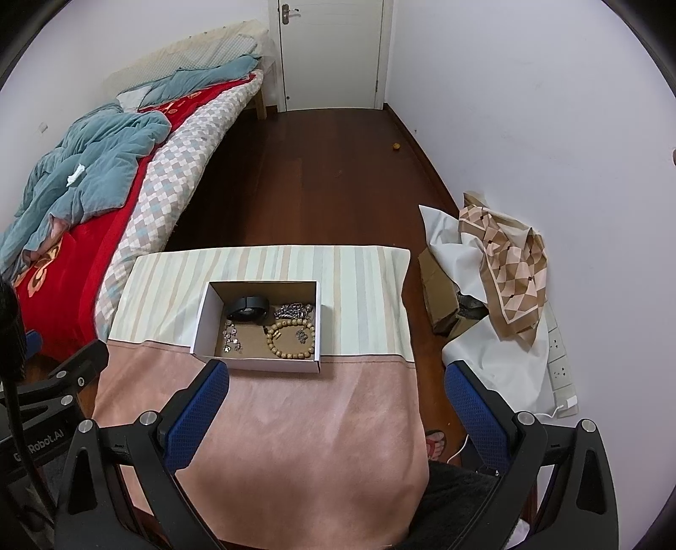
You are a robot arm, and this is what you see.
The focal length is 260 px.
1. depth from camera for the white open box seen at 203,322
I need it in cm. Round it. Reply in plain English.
Relative to the camera, the white open box seen at 203,322 sits at a depth of 35cm.
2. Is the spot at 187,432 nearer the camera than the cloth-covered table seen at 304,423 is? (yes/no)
yes
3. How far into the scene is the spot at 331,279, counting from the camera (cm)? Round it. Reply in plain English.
Seen from the camera, the spot at 331,279 lies at a depth of 47cm.
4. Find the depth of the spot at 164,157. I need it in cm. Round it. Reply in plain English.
From the lens, the spot at 164,157 is about 66cm away.
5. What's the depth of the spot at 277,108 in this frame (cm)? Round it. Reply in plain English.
Measured from the camera, the spot at 277,108 is 188cm away.
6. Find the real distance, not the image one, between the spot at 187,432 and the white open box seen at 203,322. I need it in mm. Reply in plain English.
A straight line from the spot at 187,432 to the white open box seen at 203,322 would be 321mm long.
